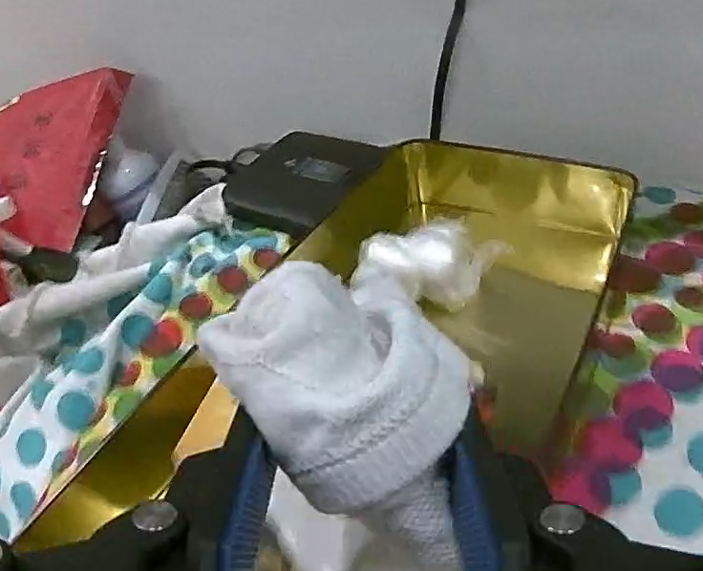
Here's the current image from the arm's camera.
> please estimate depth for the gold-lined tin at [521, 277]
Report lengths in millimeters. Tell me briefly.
About 335 mm from the camera.
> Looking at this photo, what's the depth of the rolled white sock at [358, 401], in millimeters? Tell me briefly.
About 95 mm.
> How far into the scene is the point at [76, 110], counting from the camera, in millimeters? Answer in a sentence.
That's 469 mm.
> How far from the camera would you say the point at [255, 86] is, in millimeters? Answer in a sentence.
That's 468 mm.
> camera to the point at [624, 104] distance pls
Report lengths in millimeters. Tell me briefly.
358 mm or so.
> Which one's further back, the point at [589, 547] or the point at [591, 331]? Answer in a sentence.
My answer is the point at [591, 331].
